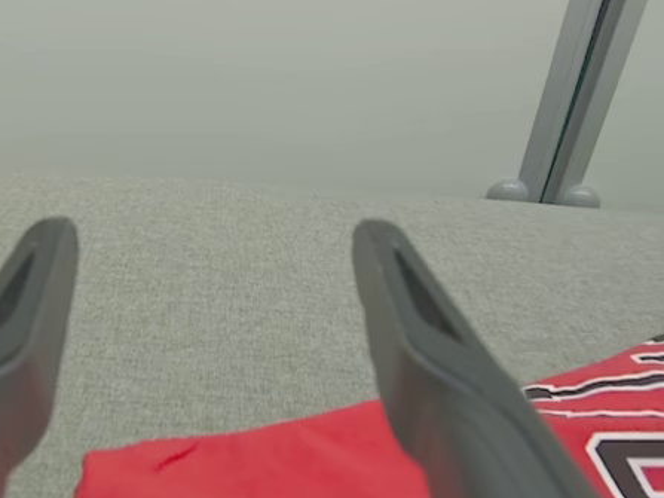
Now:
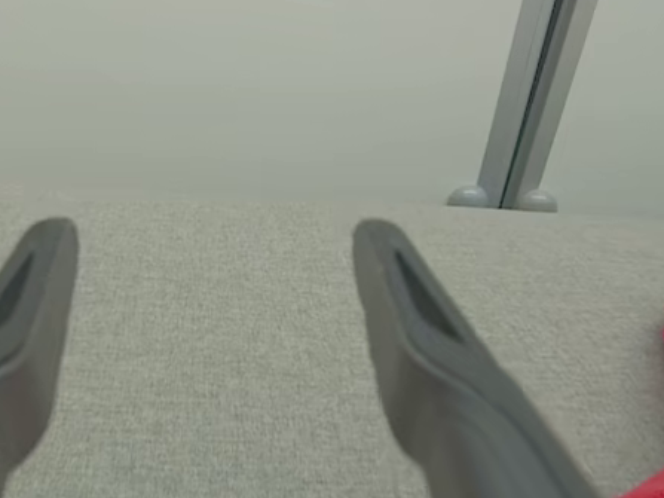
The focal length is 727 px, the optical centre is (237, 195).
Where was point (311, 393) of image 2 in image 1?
[365, 390]
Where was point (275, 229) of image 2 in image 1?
[321, 219]
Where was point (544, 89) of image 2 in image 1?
[590, 82]
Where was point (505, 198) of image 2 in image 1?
[546, 193]
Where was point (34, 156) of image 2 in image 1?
[68, 140]
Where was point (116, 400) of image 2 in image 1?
[165, 392]
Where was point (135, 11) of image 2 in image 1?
out of view
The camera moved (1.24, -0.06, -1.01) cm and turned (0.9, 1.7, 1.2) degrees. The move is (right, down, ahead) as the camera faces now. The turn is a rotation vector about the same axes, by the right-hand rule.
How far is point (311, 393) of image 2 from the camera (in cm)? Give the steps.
In image 1: (365, 390)
Lens distortion: small
Without the rotation = (365, 390) rotated by (-0.9, -1.7, -1.2) degrees = (348, 399)
Disparity in x = 348 − 311 = 37 px
Pixels from centre = 348 − 237 = 111 px
Depth = (focal length × move right − pixels from centre × move ahead) / disparity = (727 × 1.24 − 111 × (-1.01)) / 37 = (901.48 − (-112.11)) / 37 = 1013.59 / 37 = 27.4 cm
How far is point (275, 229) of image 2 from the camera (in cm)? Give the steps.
In image 1: (321, 219)
Lens distortion: small
Without the rotation = (321, 219) rotated by (-0.9, -1.7, -1.2) degrees = (300, 229)
Disparity in x = 300 − 275 = 25 px
Pixels from centre = 300 − 237 = 63 px
Depth = (focal length × move right − pixels from centre × move ahead) / disparity = (727 × 1.24 − 63 × (-1.01)) / 25 = (901.48 − (-63.63)) / 25 = 965.11 / 25 = 38.6 cm
